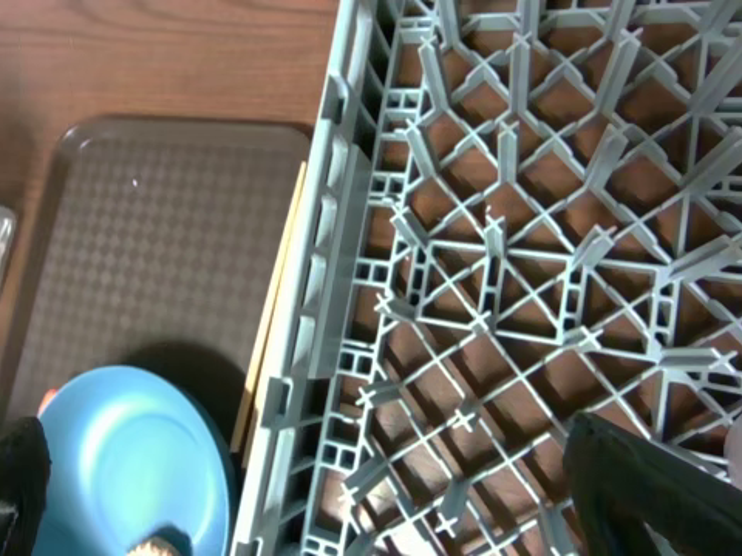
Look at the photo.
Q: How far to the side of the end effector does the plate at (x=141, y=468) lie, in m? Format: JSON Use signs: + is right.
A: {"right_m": -0.144}
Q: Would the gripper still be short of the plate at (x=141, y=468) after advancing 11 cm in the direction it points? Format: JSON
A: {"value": true}
